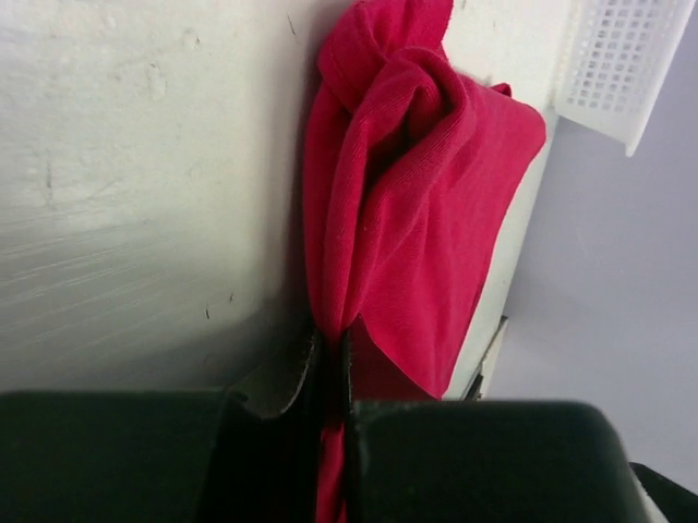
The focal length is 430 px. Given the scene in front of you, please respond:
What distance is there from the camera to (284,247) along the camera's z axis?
0.400 ft

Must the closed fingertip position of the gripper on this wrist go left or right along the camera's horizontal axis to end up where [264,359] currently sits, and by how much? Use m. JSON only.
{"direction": "left", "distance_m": 0.020}

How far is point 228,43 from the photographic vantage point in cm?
8.5

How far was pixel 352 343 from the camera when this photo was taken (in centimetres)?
10.7

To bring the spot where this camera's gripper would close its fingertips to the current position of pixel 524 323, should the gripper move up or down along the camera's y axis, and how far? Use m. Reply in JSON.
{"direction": "down", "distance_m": 0.094}

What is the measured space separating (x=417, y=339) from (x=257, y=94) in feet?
0.406

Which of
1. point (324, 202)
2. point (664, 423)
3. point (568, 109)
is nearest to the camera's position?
point (324, 202)

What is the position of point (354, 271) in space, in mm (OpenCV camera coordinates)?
(0, 2, 124)

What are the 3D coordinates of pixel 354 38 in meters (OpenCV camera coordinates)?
(0.000, -0.057, 0.105)

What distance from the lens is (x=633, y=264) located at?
0.737 metres

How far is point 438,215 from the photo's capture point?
0.177m

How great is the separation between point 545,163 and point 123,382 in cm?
79.5

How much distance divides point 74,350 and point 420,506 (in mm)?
72

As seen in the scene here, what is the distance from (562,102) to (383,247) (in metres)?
0.511

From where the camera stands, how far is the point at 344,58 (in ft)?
0.351

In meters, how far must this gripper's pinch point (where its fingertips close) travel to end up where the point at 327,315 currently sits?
0.029

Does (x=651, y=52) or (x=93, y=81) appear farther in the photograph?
(x=651, y=52)

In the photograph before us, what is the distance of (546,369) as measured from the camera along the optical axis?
87.2 cm

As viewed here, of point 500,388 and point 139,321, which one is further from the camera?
point 500,388

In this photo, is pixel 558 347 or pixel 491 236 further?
pixel 558 347

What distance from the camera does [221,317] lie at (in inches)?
4.23

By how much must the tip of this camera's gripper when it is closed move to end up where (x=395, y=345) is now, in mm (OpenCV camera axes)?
(24, 8, 24)

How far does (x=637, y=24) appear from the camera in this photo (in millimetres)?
454

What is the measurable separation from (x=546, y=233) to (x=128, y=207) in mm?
816

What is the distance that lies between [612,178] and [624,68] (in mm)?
282

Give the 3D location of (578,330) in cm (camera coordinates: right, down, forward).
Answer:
(43.0, 12.7, 81.7)

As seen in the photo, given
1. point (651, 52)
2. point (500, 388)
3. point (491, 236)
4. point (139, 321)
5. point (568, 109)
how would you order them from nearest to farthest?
point (139, 321)
point (491, 236)
point (651, 52)
point (568, 109)
point (500, 388)
